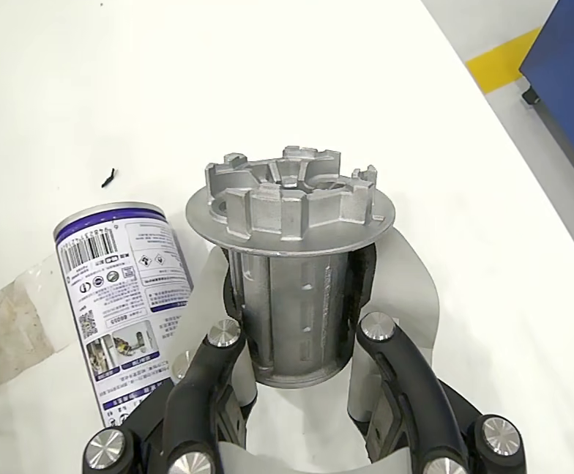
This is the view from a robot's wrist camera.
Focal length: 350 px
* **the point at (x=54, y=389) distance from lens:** 184 mm
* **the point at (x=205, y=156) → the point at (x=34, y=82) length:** 127 mm
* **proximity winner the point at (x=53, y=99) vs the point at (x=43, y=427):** The point at (x=43, y=427)
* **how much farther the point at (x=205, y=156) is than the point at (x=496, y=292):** 48 mm
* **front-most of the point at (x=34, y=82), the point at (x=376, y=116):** The point at (x=376, y=116)
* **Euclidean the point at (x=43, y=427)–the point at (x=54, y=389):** 20 mm
